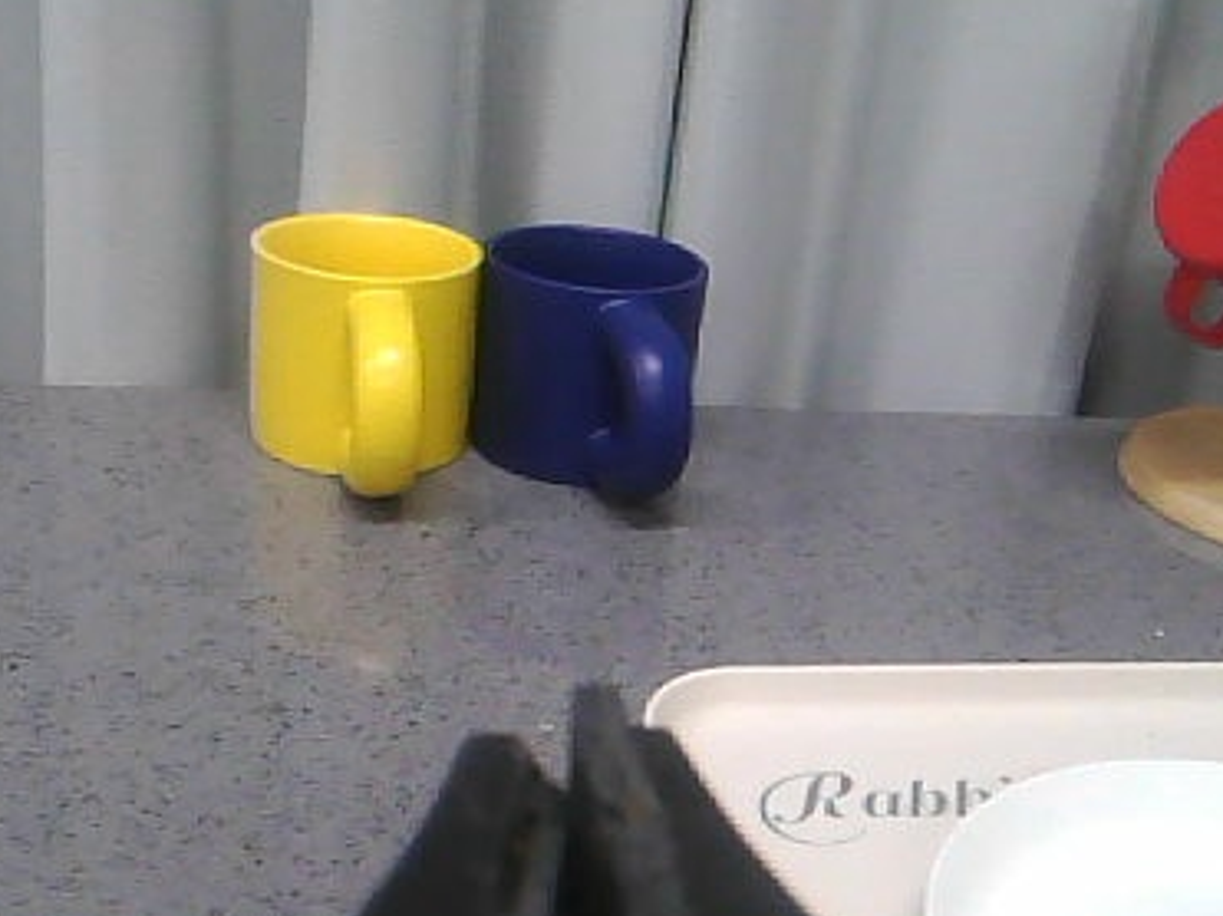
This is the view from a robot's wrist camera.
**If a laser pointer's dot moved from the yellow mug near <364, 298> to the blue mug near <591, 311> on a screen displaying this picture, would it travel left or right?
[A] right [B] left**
A

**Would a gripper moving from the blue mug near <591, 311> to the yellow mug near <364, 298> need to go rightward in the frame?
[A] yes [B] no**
B

